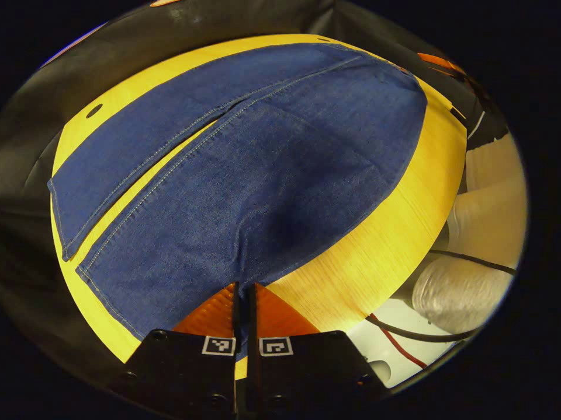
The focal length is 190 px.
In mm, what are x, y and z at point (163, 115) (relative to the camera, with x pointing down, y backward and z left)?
(-139, -173, 140)

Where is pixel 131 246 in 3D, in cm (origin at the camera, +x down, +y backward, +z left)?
(3.8, -12.6, 13.2)

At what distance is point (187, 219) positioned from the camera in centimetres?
13.8

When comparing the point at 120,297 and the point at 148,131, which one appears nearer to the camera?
the point at 120,297

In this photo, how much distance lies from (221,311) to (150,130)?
8.97 inches

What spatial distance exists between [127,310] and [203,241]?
0.12 meters

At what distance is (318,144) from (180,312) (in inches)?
8.13

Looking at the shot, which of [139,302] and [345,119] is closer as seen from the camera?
[139,302]

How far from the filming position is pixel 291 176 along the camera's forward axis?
15.3 cm

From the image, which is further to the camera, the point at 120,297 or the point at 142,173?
the point at 142,173

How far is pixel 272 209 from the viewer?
0.14m

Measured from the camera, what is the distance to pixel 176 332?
0.184 feet

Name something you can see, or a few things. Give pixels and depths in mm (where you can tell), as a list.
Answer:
- cuffs (65, 224)
- yellow table (377, 256): 143 mm

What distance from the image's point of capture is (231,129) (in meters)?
0.16

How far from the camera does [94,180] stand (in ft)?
0.47

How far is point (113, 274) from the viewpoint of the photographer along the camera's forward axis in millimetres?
115

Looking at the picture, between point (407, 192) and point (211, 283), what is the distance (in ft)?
0.68

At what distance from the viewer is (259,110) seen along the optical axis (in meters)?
0.17
